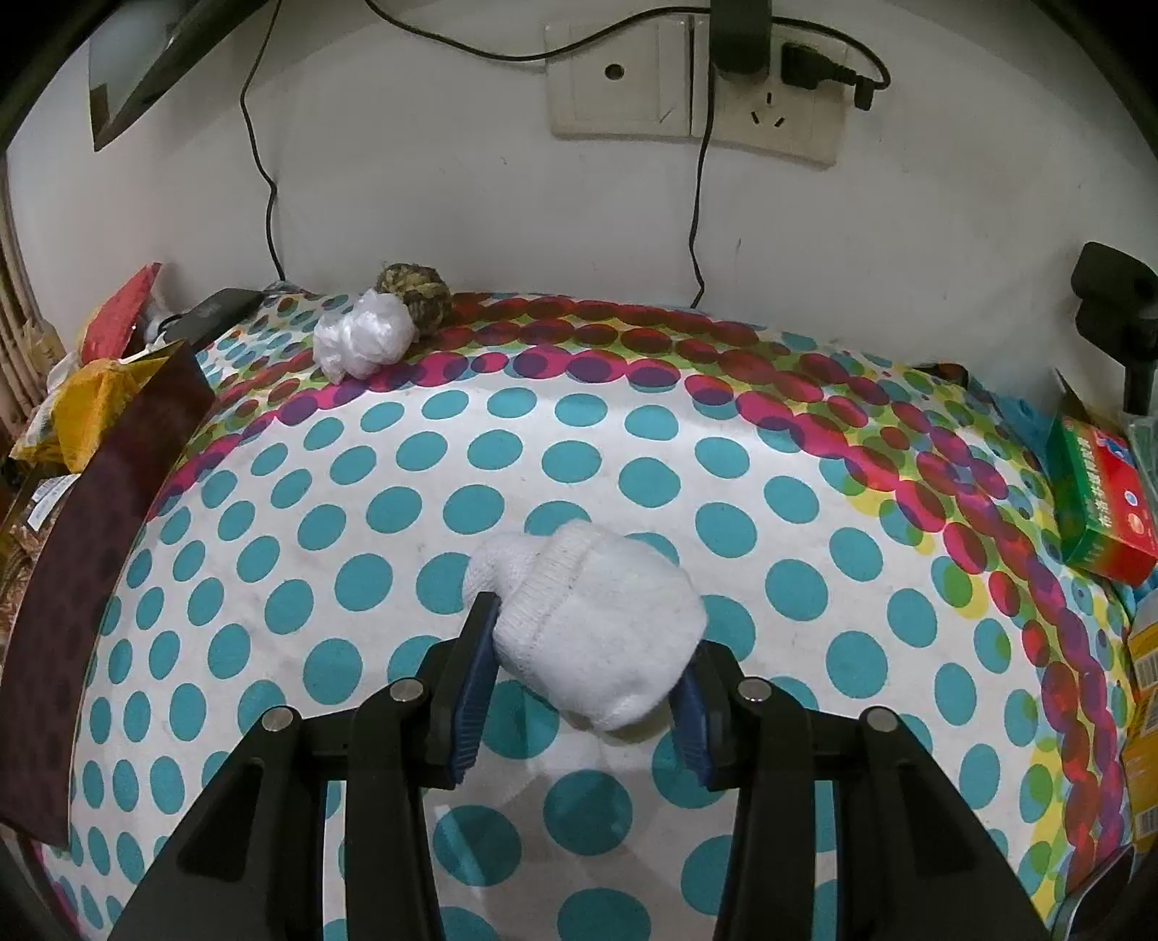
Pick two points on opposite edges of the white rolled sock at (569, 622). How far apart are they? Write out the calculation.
Physical size ≈ 4.4 cm
Endpoints: (526, 686), (628, 537)
Apparent size = sqrt((628 - 526)^2 + (686 - 537)^2) = 181 px
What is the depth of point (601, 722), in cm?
9.1
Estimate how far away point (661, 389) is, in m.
0.214
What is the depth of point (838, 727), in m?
0.068
